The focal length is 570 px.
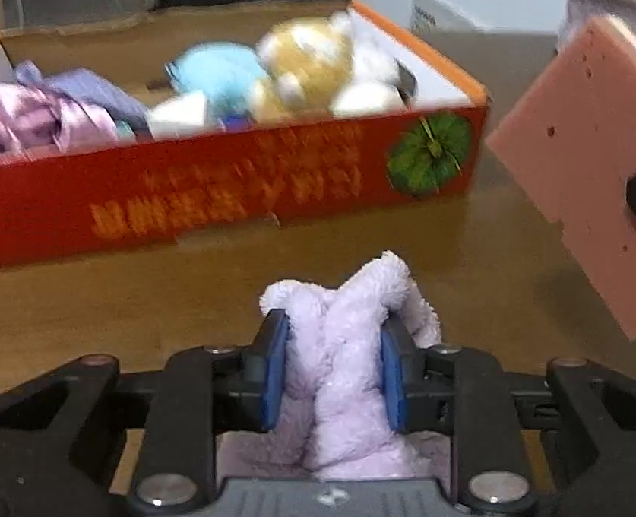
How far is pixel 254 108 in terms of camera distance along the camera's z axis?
14.88 inches

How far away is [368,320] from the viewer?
136mm

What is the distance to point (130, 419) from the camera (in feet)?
0.33

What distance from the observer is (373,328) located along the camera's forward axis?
0.446ft

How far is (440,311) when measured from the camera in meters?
0.28

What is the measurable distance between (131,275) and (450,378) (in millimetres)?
222

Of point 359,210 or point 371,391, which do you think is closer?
point 371,391

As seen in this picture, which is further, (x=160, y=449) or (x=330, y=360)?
(x=330, y=360)

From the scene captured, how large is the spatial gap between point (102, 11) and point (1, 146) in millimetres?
3414

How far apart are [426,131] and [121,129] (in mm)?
179

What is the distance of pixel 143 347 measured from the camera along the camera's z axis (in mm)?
253

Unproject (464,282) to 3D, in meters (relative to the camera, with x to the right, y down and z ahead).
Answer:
(0.079, 0.014, 0.300)

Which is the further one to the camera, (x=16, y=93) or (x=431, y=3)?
(x=431, y=3)

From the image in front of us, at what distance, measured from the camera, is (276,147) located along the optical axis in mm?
289

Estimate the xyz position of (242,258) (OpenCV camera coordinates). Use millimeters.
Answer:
(-41, 0, 307)

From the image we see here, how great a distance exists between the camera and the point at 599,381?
3.47 inches

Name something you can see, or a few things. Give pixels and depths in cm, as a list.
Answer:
- fluffy lilac cloth [347, 359]: 13.1 cm
- red cardboard box [200, 199]: 29.6 cm

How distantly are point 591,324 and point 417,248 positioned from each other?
4.23 inches
